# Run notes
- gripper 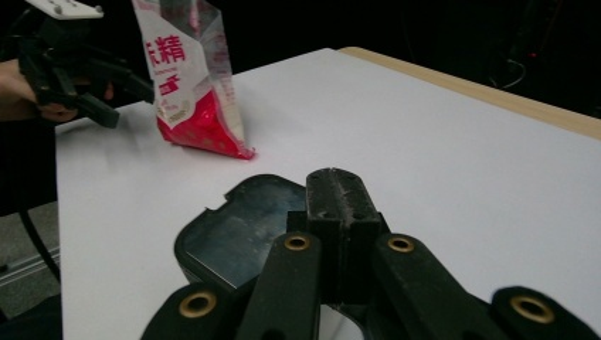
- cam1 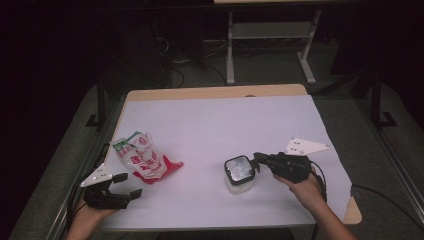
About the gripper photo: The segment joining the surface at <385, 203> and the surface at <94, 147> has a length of 14.7 inches.
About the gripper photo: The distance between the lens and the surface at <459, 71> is 58.6 inches.
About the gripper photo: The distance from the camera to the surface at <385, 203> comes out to 11.1 inches.
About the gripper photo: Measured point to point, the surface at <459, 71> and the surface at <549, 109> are 47.9 inches apart.
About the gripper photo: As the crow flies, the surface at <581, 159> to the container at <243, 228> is 13.7 inches.
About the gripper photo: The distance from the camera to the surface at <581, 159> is 12.1 inches.
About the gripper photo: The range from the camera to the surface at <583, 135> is 14.6 inches.
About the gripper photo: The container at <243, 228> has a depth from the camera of 6.2 inches.
